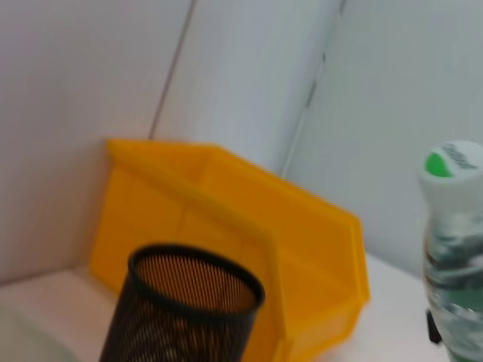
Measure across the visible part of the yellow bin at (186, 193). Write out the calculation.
Physical size ~ 23.4 cm
Edges: (108, 191), (357, 317)
Apparent size = sqrt((357 - 108)**2 + (317 - 191)**2) = 279 px
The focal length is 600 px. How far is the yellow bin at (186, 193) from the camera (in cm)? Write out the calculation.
Depth = focal length * physical size / apparent size = 600 * 23.4 / 279 = 50.3 cm
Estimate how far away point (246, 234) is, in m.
0.43
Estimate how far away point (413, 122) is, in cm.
86.6
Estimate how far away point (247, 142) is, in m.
0.77
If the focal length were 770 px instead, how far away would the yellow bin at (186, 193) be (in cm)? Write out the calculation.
Depth = focal length * physical size / apparent size = 770 * 23.4 / 279 = 64.6 cm
